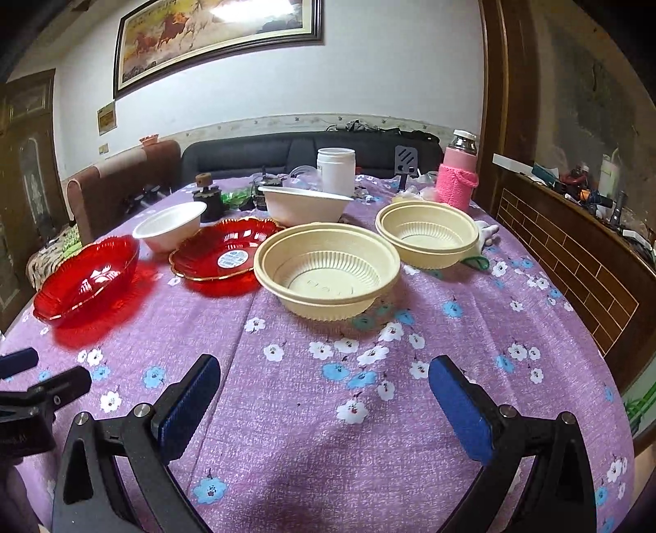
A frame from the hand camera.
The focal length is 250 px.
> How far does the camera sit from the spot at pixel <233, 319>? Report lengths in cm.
24.1
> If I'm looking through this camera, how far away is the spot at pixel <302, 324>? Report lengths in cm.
23.9
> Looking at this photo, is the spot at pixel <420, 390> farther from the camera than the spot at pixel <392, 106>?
nope
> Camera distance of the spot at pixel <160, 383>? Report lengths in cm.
17.3
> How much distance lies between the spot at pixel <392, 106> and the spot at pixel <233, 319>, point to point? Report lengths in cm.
177.9
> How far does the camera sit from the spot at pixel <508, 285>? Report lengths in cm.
28.3
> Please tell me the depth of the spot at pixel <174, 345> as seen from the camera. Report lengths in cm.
20.8
